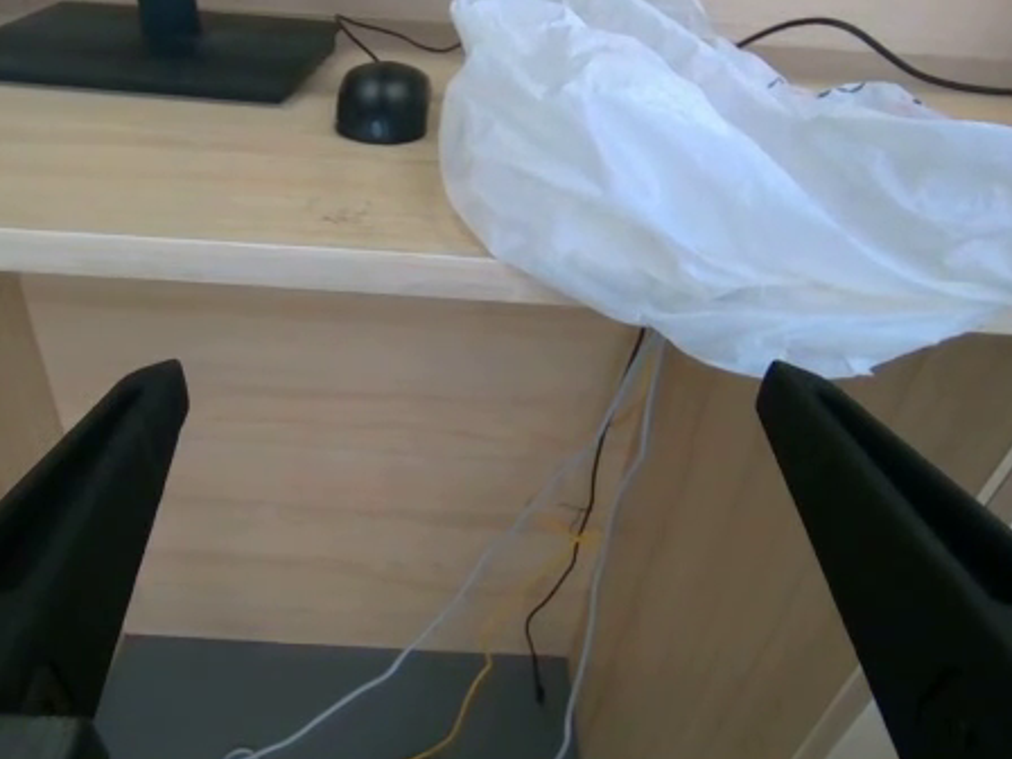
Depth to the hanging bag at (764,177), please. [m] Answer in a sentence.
The hanging bag at (764,177) has a depth from the camera of 0.221 meters.

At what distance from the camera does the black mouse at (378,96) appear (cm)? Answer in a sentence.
From the viewpoint of this photo, the black mouse at (378,96) is 39.3 centimeters away.

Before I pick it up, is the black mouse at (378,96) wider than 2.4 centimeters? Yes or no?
Yes.

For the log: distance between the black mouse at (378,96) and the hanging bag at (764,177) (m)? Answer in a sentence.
The Euclidean distance from the black mouse at (378,96) to the hanging bag at (764,177) measures 0.237 meters.

